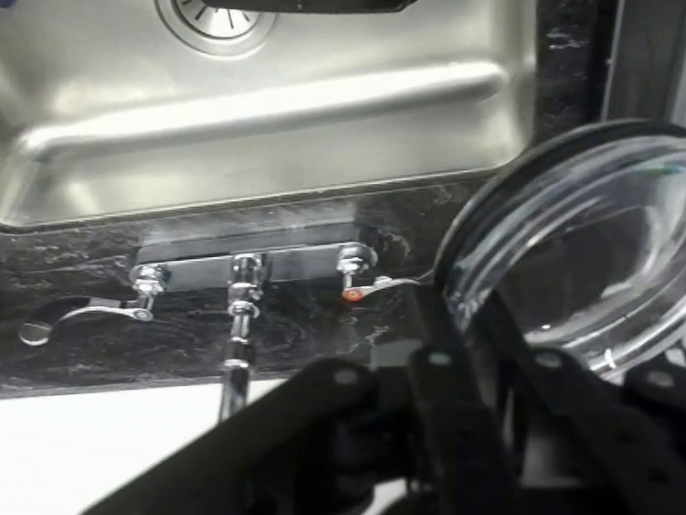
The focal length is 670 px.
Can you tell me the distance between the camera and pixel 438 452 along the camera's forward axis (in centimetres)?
9.3

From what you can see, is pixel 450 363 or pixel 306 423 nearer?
pixel 306 423

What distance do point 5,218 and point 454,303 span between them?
2.172 feet

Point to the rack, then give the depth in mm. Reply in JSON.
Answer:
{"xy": [657, 33], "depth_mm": 389}

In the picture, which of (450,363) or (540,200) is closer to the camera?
(450,363)

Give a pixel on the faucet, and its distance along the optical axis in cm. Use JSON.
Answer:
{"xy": [245, 313], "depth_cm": 65.2}

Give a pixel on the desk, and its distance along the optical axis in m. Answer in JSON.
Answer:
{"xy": [92, 357], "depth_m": 0.809}

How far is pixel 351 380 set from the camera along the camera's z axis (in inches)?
4.66

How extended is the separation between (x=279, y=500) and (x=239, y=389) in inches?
19.34

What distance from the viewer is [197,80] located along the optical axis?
0.690 meters

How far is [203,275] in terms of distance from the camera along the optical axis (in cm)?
69.5

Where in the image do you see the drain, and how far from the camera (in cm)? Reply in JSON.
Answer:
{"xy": [211, 16], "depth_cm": 63.6}

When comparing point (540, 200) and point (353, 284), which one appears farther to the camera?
point (353, 284)

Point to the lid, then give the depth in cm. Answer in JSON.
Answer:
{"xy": [604, 243], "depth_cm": 18.4}

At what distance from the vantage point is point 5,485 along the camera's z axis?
79.7 cm

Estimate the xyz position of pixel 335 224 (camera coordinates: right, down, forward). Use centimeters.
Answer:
(-0.7, -3.3, 66.1)

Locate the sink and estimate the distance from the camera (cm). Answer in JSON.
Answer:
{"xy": [267, 111], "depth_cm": 71.4}

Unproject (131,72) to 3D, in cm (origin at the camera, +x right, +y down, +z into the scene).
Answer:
(-21.5, -18.9, 68.1)

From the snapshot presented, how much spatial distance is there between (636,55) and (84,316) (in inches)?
24.43

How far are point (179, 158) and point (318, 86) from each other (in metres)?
0.168

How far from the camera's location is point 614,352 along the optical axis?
0.194m

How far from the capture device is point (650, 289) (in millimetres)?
192

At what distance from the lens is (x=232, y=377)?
585 millimetres
